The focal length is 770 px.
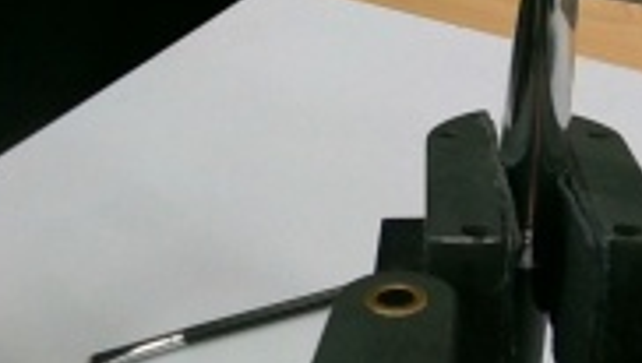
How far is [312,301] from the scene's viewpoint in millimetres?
360

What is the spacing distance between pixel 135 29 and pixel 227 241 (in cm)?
91.4

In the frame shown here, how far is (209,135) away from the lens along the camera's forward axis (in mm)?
497

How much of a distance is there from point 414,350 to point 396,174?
0.353 m

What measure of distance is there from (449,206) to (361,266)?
0.291 metres

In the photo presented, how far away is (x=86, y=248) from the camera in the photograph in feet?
1.473

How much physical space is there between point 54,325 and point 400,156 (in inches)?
7.60

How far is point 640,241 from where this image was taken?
0.072m

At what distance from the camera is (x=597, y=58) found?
46.8 centimetres

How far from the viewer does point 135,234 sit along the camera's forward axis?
0.445 meters

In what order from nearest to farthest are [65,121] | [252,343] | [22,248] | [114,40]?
[252,343] → [22,248] → [65,121] → [114,40]

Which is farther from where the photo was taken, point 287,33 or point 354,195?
point 287,33

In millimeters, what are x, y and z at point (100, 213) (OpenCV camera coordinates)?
(-124, 17, 470)

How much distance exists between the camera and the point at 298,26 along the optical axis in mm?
574

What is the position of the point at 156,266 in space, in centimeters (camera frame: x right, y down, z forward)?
(-8.2, 4.3, 41.9)

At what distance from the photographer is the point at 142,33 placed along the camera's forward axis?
127.2cm

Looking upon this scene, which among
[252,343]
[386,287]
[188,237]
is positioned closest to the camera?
[386,287]

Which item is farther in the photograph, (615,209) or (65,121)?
(65,121)

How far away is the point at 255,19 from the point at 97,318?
0.284 metres

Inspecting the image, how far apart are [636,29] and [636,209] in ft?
1.478

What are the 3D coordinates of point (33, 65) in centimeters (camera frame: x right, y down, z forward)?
(-39.6, -16.6, 114.7)

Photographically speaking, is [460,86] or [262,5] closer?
[460,86]

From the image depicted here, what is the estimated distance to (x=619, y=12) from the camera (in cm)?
49.8
